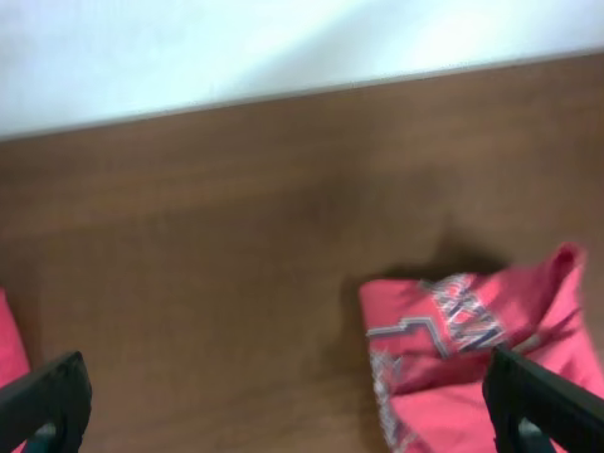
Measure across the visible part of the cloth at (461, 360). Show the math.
Physical size ≈ 21.9 cm
Endpoints: (373, 377), (587, 337)
Apparent size = √((587 - 373)² + (377 - 337)²) = 218 px
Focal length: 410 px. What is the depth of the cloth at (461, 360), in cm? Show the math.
Depth = focal length × physical size / apparent size = 410 × 21.9 / 218 = 41.2 cm
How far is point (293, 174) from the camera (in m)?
0.53
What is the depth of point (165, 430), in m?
0.41
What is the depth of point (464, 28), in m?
0.53
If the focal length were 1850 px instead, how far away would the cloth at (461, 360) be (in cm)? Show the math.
Depth = focal length × physical size / apparent size = 1850 × 21.9 / 218 = 185.8 cm
